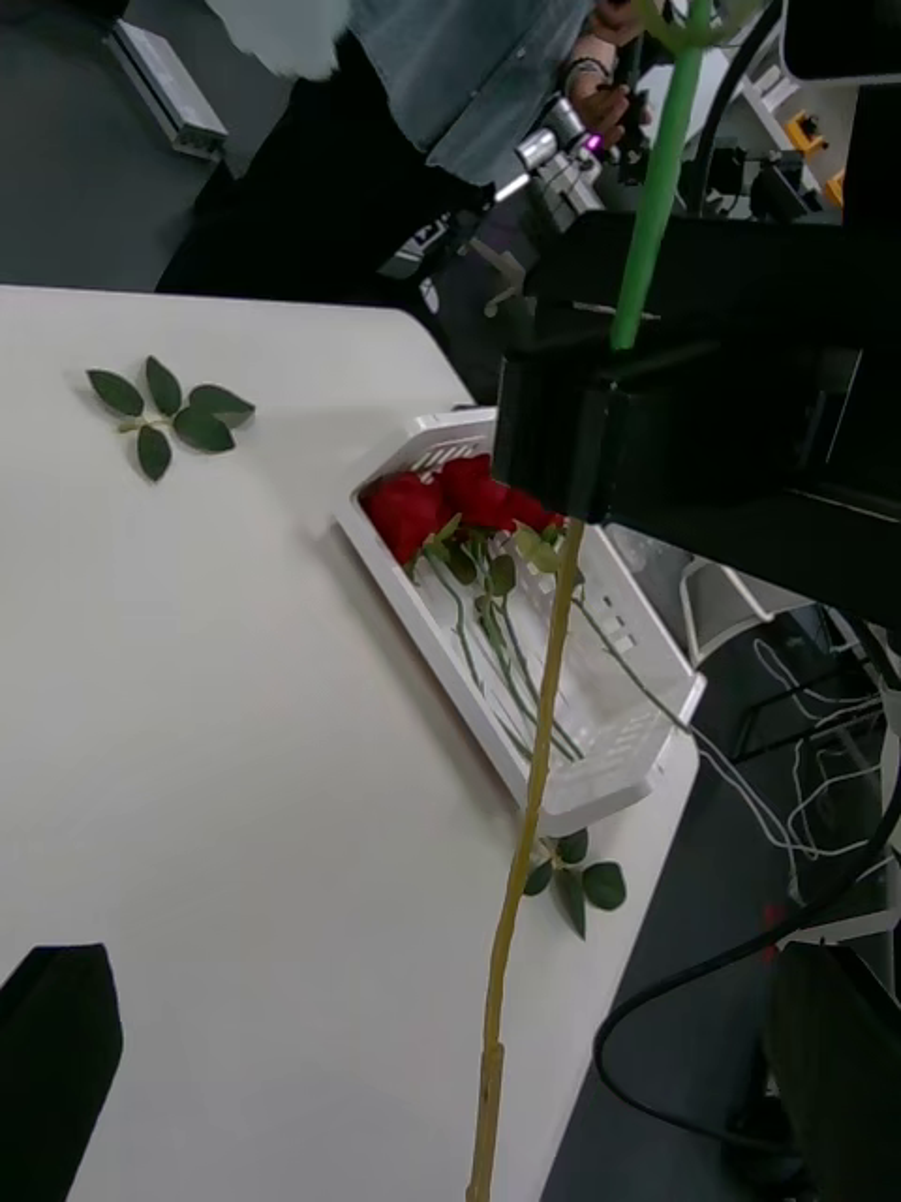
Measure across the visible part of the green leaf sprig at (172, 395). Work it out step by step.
Physical size ≈ 9.0 cm
Edge pixels: (149, 356), (206, 452)
Apparent size = √((206 − 149)² + (452 − 356)²) = 112 px
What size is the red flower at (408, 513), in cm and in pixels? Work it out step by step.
Physical size ≈ 6.4 cm
Edge pixels: (379, 484), (430, 534)
Apparent size = √((430 − 379)² + (534 − 484)²) = 71 px
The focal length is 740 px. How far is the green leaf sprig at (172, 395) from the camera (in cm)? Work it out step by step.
Depth = focal length × physical size ÷ apparent size = 740 × 9.0 ÷ 112 = 59.5 cm
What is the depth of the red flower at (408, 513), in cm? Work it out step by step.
Depth = focal length × physical size ÷ apparent size = 740 × 6.4 ÷ 71 = 66.7 cm
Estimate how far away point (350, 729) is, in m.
0.558
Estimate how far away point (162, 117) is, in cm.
215.6
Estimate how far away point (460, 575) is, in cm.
74.1
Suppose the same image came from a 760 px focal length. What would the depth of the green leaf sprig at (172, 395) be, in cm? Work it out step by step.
Depth = focal length × physical size ÷ apparent size = 760 × 9.0 ÷ 112 = 61.1 cm
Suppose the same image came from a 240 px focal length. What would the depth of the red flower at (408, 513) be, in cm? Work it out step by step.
Depth = focal length × physical size ÷ apparent size = 240 × 6.4 ÷ 71 = 21.6 cm
